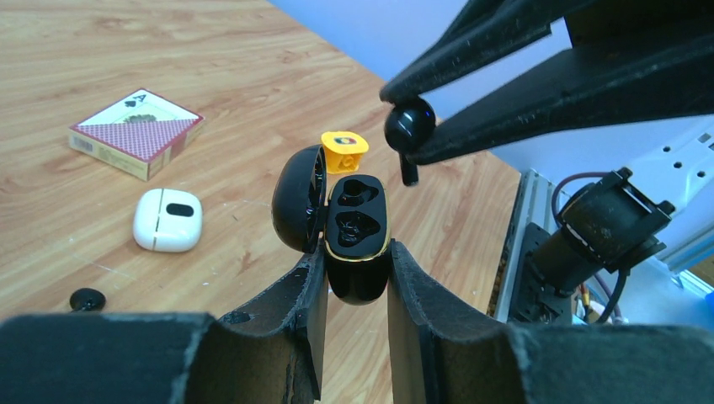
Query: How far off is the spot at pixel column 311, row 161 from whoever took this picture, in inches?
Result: Somewhere near 5.1 inches.
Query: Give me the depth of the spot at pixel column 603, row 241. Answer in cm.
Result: Maybe 35.6 centimeters.
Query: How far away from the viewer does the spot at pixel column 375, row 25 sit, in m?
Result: 0.702 meters.
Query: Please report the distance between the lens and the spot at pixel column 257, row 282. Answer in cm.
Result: Somewhere near 28.1 centimeters.
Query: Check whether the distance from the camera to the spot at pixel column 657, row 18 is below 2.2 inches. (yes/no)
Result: no
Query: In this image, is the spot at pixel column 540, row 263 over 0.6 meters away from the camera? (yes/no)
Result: no
